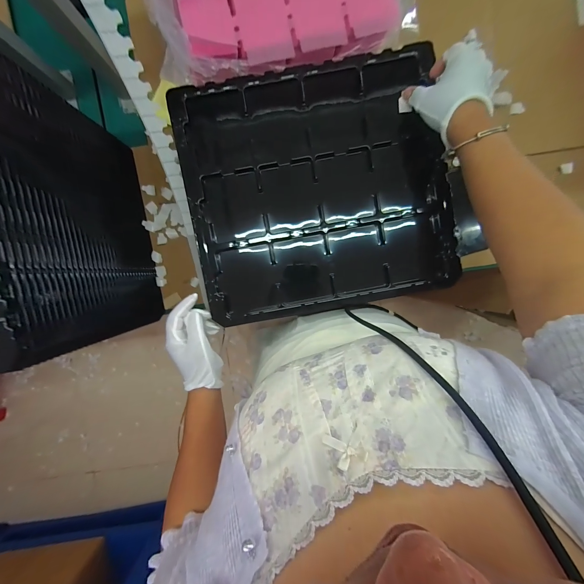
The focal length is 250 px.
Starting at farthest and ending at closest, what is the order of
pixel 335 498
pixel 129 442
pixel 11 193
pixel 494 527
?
pixel 129 442, pixel 11 193, pixel 335 498, pixel 494 527

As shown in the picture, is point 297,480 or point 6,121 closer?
point 297,480

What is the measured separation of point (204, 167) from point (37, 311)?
26.4 centimetres

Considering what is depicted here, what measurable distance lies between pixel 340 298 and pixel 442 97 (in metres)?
0.283

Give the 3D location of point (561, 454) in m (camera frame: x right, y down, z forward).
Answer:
(0.152, 0.092, 0.142)

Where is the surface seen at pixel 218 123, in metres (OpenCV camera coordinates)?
(-0.104, -0.238, 0.358)

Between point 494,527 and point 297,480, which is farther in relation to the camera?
point 297,480

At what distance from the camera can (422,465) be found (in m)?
0.166

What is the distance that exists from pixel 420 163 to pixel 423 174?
0.060ft

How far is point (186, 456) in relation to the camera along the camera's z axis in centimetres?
34.5

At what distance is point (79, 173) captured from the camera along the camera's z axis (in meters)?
0.417

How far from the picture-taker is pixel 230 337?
1.304m

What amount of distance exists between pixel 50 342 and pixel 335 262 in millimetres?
364

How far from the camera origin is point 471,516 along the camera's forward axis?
0.476 feet

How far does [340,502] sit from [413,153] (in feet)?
1.433

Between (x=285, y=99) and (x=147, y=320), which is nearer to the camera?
(x=285, y=99)

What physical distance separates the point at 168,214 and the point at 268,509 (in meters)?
0.497

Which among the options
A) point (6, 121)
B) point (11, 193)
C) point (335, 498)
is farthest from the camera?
point (6, 121)

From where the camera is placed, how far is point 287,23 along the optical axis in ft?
1.284

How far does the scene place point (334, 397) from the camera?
21.9 centimetres

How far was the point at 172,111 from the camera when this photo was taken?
0.354 metres

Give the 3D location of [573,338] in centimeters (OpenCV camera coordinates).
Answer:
(21.7, 3.6, 19.5)

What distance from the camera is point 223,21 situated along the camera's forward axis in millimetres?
391
